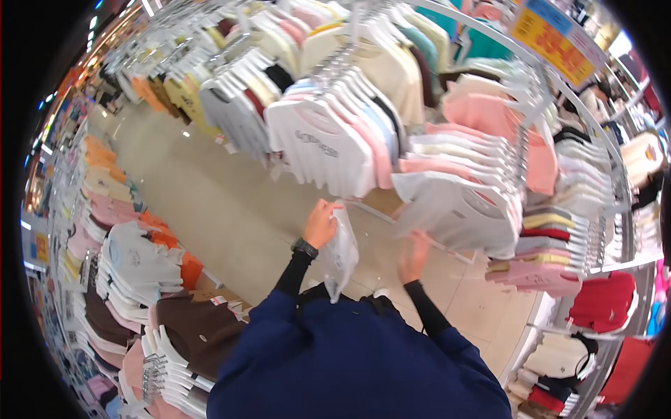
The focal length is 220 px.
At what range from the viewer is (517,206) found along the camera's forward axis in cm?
53.1

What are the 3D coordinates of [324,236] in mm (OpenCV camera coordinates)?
(-65, 47, 510)

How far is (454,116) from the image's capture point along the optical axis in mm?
599

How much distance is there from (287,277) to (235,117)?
2.422 ft

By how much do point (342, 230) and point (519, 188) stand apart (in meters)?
0.61

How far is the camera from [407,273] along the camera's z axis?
528 millimetres

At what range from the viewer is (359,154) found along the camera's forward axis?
63.3cm

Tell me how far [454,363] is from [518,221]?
1.656 feet

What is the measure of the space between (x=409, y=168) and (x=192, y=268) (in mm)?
1577

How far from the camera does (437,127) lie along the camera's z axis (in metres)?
0.63

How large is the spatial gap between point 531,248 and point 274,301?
0.85m

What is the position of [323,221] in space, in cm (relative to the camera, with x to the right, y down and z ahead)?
(-6.7, 1.0, 52.0)

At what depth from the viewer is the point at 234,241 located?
1.84 metres

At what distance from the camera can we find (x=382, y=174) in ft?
2.38

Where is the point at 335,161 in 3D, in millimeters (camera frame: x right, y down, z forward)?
(-63, -213, 805)

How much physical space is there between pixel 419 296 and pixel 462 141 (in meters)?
0.47

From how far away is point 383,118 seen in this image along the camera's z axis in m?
0.62

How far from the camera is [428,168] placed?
59.0 cm
